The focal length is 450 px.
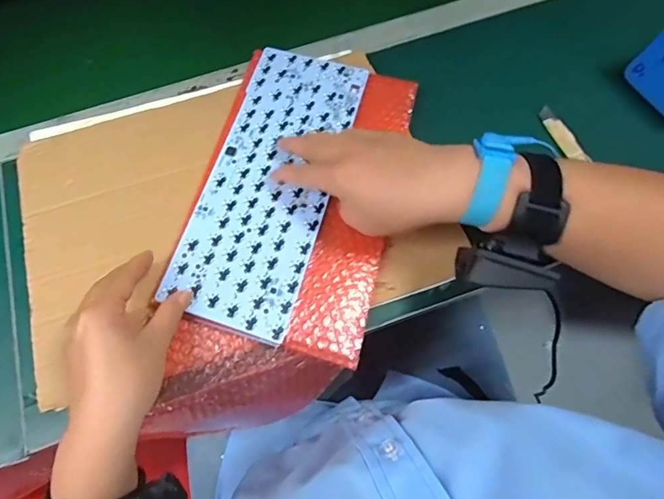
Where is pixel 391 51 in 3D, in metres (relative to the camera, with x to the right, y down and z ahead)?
(0.071, -0.245, 0.554)

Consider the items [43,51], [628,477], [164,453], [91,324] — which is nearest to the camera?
[628,477]

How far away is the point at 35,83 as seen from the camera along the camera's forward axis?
0.76 m

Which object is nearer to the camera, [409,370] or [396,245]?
[396,245]

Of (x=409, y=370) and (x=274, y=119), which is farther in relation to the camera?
(x=409, y=370)

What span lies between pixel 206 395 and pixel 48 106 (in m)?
0.71

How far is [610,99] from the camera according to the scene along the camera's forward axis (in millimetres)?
554

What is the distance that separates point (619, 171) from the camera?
1.148ft

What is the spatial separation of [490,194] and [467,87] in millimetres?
279

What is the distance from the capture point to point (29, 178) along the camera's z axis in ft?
1.40

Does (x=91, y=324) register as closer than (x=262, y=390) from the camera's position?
Yes

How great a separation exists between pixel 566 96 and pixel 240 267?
43.4cm

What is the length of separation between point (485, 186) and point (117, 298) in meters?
0.29

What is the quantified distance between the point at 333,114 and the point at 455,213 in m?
0.19

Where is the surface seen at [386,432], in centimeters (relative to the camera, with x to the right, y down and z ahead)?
(3.1, 11.2, 30.2)

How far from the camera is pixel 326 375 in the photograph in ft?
1.41

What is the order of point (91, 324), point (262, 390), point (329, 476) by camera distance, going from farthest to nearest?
1. point (262, 390)
2. point (91, 324)
3. point (329, 476)

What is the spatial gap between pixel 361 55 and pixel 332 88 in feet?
0.25

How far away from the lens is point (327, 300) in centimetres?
40.4

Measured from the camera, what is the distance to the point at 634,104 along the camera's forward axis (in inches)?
21.54

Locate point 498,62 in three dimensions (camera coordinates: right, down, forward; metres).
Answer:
(0.193, -0.223, 0.552)

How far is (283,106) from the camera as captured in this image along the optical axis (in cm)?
47.1

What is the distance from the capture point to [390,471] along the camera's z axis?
0.27 metres
